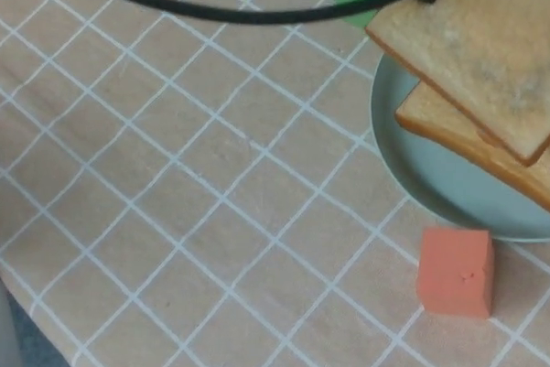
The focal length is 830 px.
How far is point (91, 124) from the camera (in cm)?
57.5
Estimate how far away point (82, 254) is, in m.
0.525
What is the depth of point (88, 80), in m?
0.596
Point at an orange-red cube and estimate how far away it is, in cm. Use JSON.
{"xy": [453, 283], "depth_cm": 41.7}
